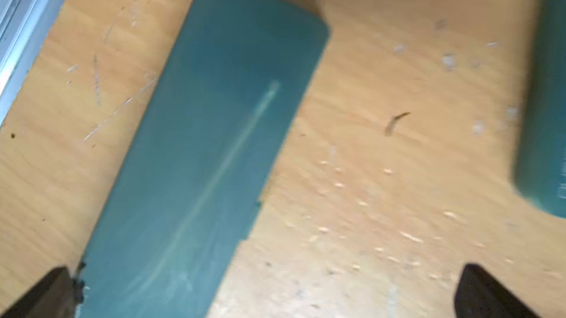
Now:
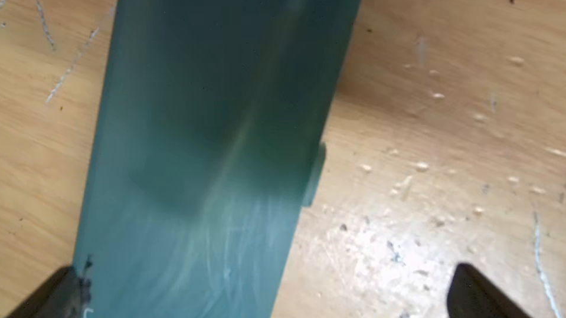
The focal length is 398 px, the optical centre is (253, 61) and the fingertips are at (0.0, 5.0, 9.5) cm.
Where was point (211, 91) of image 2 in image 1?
[197, 154]
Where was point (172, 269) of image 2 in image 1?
[149, 266]
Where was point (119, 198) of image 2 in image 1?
[124, 216]
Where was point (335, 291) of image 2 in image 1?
[255, 311]
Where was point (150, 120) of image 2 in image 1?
[158, 166]
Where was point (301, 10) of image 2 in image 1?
[261, 114]
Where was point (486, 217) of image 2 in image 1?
[360, 273]
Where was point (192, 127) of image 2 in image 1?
[183, 175]
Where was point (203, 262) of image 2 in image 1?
[170, 267]
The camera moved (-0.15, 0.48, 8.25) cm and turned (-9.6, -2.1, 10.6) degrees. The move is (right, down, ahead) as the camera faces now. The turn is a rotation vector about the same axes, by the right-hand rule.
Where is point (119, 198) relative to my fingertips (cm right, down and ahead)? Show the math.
Match in image 1: (124, 216)
Lens distortion: small
With the camera's turn undone = (124, 216) rotated by (9.6, 2.1, -10.6) degrees = (169, 161)
Disparity in x = 169 − 119 = 50 px
Pixels from centre = 169 − 253 = -84 px
Depth = (focal length × move right − pixels from centre × move ahead) / disparity = (398 × (-0.15) − (-84) × 8.25) / 50 = (-59.7 − (-693)) / 50 = 633.3 / 50 = 12.7 cm
Right of the camera ≈ -4.3 cm
Down from the camera ≈ 4.1 cm
From the fingertips = (right, down, depth) − fingertips = (-4.3, 4.1, 12.7) − (0.0, 5.0, 9.5) = (-4.3, -0.9, 3.2) cm
Would closing now pinch that exact spot? no
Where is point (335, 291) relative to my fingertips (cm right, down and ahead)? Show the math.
Match in image 1: (255, 311)
Lens distortion: small, but non-square pixels can throw off triangulation
Depth by eye ≈ 15.1 cm
Right of the camera ≈ 3.1 cm
Down from the camera ≈ 8.2 cm
From the fingertips = (right, down, depth) − fingertips = (3.1, 8.2, 15.1) − (0.0, 5.0, 9.5) = (3.1, 3.2, 5.6) cm
Would closing now pinch that exact spot? no
